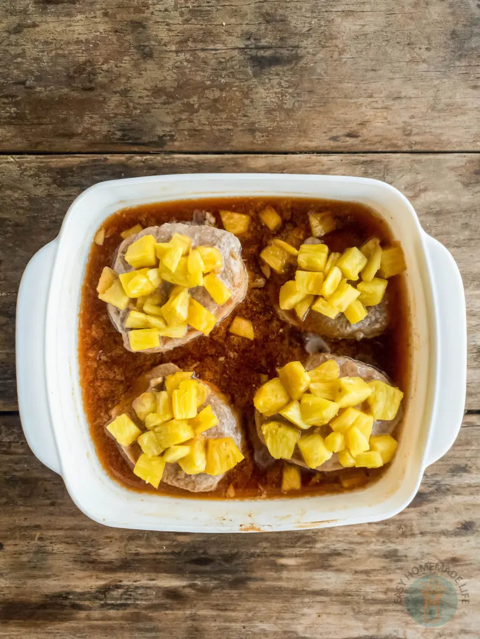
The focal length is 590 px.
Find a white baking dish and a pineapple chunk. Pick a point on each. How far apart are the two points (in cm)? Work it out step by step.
White baking dish: at (231, 515), depth: about 39.7 cm
Pineapple chunk: at (280, 439), depth: about 38.1 cm
Offset across the image: about 6.3 cm
Depth offset = 39.7 - 38.1 = 1.6 cm
Distance = sqrt(offset across the image^2 + depth offset^2) = sqrt(6.3^2 + 1.6^2) = 6.5 cm
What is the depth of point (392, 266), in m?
0.391
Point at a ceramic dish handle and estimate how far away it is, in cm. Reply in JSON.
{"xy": [447, 349], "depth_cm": 35.9}
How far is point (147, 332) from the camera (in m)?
0.379
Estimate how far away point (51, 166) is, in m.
0.411
